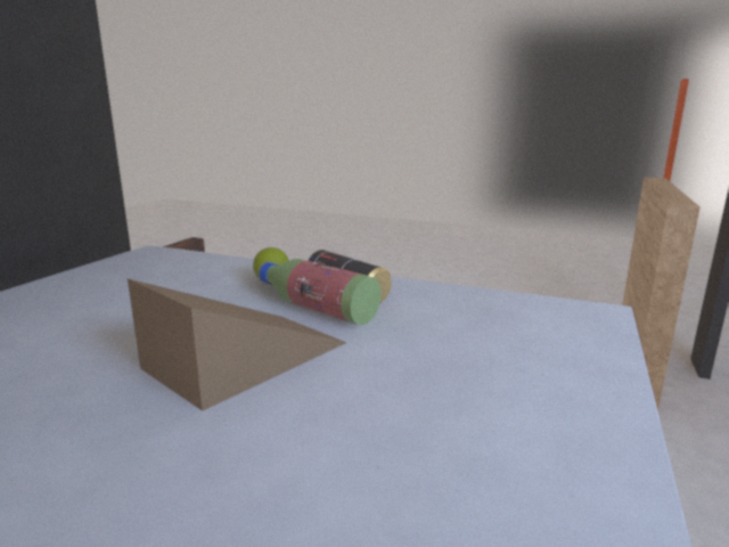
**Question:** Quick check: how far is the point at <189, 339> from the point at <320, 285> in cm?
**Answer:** roughly 22cm

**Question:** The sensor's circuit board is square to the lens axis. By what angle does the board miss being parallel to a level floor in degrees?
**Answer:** roughly 72 deg

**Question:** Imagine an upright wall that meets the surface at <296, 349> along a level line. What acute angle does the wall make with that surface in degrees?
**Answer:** roughly 0 deg

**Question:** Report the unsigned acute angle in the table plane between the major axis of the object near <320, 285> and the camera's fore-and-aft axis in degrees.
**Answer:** roughly 52 deg

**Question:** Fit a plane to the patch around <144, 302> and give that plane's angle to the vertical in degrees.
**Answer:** roughly 0 deg

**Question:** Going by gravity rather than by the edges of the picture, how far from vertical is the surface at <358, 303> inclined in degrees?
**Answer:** roughly 0 deg

